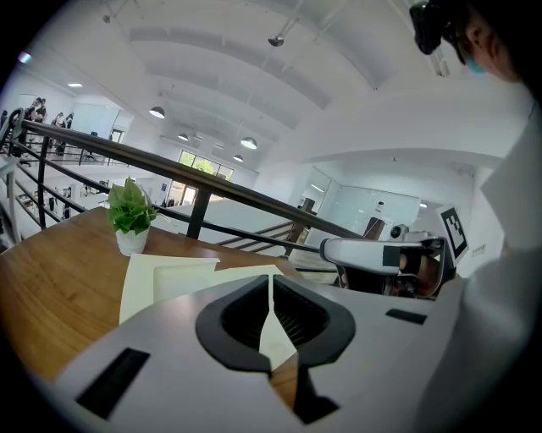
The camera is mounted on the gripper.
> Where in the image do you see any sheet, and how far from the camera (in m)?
(165, 275), 0.26 m
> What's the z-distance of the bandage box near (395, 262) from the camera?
I can't see the bandage box here.
